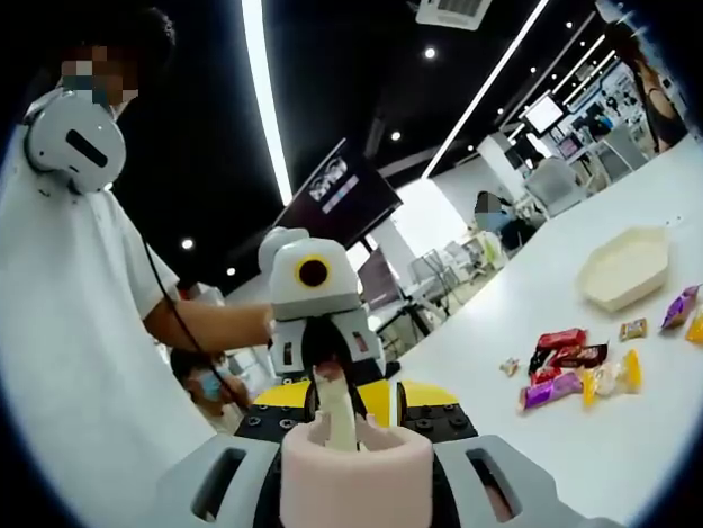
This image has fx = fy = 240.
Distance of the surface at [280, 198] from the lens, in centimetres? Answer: About 350.5cm.
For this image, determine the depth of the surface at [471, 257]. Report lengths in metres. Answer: About 4.135m.
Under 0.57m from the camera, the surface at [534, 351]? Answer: Yes.
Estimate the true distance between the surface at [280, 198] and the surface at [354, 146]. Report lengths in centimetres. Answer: About 293.9cm.
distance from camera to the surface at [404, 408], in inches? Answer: About 3.2in.
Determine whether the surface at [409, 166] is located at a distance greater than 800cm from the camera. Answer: No.
